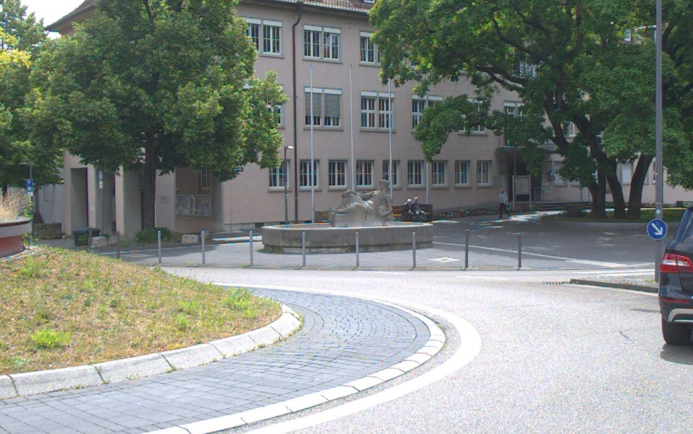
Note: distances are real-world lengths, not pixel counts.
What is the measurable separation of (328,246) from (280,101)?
12.0 m

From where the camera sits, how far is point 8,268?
34.2 ft

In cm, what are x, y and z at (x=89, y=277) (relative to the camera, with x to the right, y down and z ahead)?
(-314, 71, 1080)

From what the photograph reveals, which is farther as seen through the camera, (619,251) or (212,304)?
(619,251)

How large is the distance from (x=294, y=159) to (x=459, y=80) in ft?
32.2

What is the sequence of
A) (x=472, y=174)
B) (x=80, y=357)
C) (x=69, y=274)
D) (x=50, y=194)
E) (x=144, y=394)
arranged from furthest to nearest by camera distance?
1. (x=50, y=194)
2. (x=472, y=174)
3. (x=69, y=274)
4. (x=80, y=357)
5. (x=144, y=394)

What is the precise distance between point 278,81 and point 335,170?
5.86m

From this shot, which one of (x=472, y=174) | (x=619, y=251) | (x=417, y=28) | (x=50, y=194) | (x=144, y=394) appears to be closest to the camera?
(x=144, y=394)

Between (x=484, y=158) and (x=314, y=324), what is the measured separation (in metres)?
44.8

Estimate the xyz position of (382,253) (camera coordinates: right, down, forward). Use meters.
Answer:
(1.16, 1.10, 27.68)

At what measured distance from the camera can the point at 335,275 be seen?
2238cm

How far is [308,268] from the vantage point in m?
24.3

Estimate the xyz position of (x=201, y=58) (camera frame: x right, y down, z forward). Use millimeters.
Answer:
(-5563, -5816, 33597)

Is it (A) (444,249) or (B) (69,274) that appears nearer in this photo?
(B) (69,274)

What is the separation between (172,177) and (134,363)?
3579cm

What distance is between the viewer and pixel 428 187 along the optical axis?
4777cm

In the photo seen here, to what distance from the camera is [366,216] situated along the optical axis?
106 feet

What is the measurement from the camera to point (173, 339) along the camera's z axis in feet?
30.3

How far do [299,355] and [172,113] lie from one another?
24.5 meters

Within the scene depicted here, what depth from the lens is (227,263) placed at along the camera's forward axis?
25959mm

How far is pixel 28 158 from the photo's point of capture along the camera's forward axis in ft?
169

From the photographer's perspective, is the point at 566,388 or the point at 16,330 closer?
the point at 566,388

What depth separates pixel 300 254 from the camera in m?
27.6
